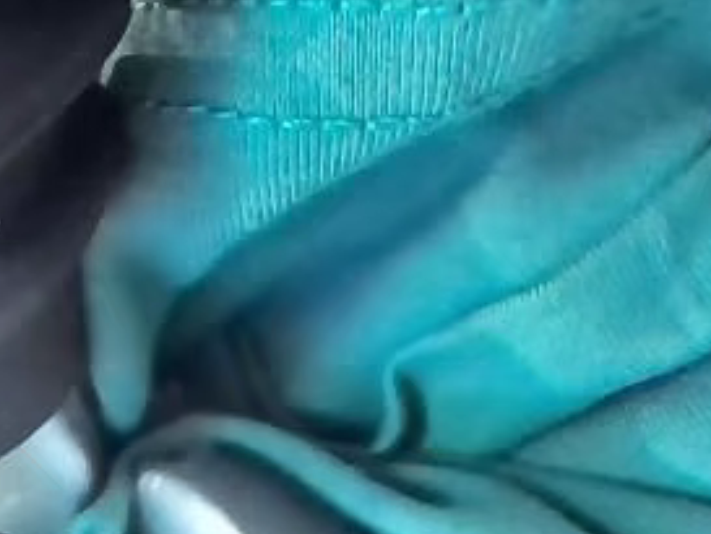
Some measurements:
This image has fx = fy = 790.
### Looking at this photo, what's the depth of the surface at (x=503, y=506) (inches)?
3.0 inches.

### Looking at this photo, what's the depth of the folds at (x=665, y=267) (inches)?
2.6 inches.

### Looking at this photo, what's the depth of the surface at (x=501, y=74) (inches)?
2.4 inches.

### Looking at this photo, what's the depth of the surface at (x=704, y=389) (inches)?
2.8 inches.

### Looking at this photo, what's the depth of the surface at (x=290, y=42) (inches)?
2.5 inches.

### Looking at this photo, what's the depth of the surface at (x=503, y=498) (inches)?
3.0 inches.

